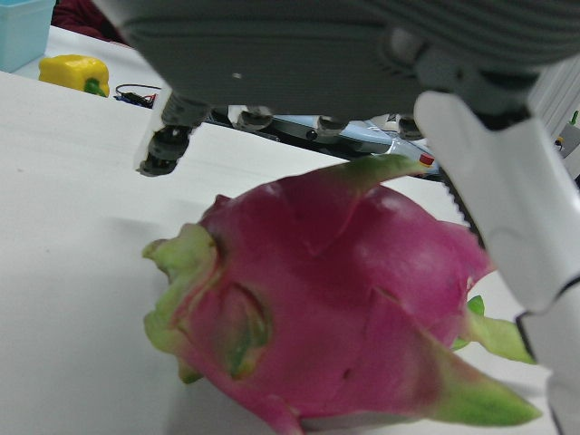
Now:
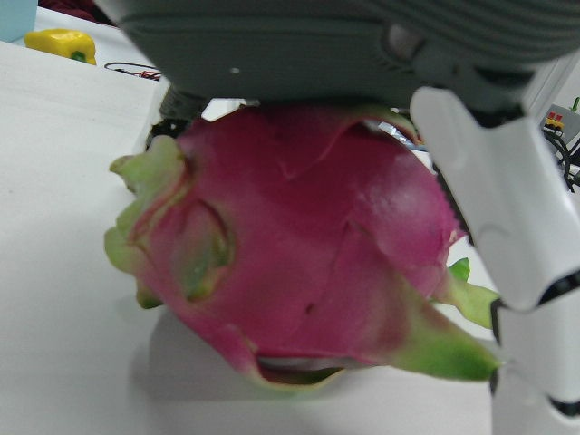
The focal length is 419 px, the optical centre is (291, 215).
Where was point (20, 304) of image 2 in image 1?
[68, 378]
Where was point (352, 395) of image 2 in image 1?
out of view
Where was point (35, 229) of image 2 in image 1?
[74, 292]
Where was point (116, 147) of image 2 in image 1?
[141, 193]
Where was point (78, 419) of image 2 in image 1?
out of view
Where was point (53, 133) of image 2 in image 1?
[80, 181]
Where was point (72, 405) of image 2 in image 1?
out of view
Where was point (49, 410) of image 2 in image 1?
out of view
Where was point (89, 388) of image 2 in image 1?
out of view
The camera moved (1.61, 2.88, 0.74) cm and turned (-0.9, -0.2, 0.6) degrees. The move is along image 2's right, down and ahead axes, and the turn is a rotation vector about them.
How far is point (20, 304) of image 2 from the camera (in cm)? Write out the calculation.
In image 1: (68, 378)
Lens distortion: small
With the camera's turn undone = (68, 378) rotated by (0.9, 0.2, -0.6) degrees = (73, 372)
Parallax in y = 372 − 304 = 68 px
Pixels from centre = 372 − 215 = 157 px
Depth = (focal length × move down − pixels from centre × move ahead) ÷ parallax = (419 × 2.88 − 157 × 0.74) ÷ 68 = (1206.72 − 116.18) ÷ 68 = 1090.54 ÷ 68 = 16.0 cm
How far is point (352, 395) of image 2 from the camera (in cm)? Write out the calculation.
In image 1: out of view, so can't triangulate
Estimated depth ≈ 17.3 cm
